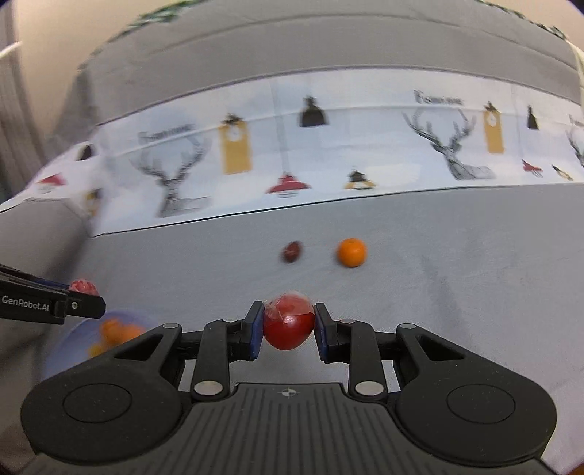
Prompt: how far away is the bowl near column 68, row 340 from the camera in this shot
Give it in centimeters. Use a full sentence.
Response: The z-distance from the camera to the bowl near column 68, row 340 is 26.5 centimeters.

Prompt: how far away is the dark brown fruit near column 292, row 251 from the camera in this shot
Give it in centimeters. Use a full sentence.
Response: The z-distance from the camera to the dark brown fruit near column 292, row 251 is 36.5 centimeters.

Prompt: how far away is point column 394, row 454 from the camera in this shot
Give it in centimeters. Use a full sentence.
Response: The z-distance from the camera to point column 394, row 454 is 3.6 centimeters.

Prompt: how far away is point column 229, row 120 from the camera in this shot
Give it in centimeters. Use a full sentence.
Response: The z-distance from the camera to point column 229, row 120 is 52.5 centimeters.

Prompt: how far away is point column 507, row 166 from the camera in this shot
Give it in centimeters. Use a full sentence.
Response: The z-distance from the camera to point column 507, row 166 is 48.5 centimeters.

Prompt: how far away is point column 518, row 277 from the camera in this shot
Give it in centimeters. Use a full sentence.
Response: The z-distance from the camera to point column 518, row 277 is 27.2 centimeters.

